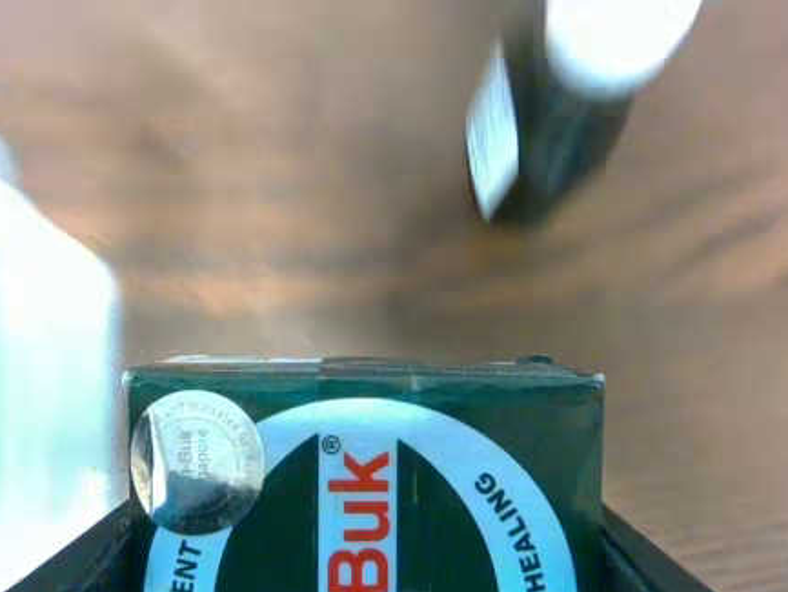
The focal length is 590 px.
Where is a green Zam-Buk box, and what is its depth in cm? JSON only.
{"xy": [366, 507], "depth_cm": 7.3}
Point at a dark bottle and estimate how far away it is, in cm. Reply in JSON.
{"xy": [574, 62], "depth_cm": 13.7}
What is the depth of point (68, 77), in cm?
24.5
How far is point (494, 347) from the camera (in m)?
0.229
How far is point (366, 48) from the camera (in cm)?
24.7
